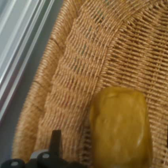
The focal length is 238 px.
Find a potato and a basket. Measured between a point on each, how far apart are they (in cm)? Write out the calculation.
Potato: at (121, 128), depth ≈ 21.6 cm
Basket: at (73, 71), depth ≈ 27.0 cm
Difference in the image plane ≈ 7.1 cm
Depth difference = 27.0 - 21.6 = 5.4 cm
Straight-line distance = √(difference in the image plane² + depth difference²) = √(7.1² + 5.4²) = 8.9 cm
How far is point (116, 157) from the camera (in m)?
0.210
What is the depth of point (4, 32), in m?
0.360
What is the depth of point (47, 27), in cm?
36.1
